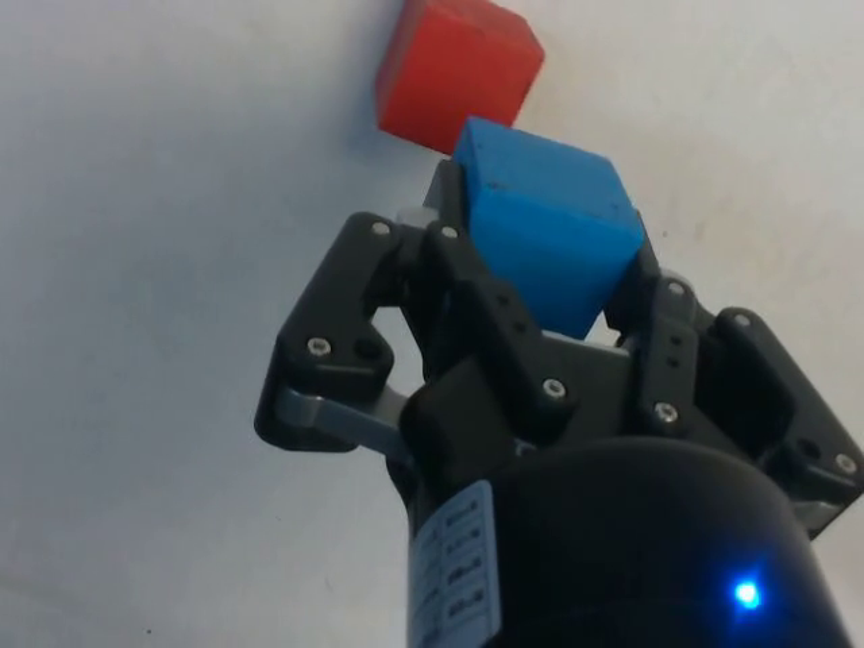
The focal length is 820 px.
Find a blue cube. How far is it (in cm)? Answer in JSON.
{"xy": [554, 219], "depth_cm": 21.1}
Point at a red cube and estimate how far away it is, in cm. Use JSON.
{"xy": [463, 60], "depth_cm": 29.9}
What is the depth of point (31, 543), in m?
0.507
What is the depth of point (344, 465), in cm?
48.7
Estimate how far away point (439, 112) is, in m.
0.311
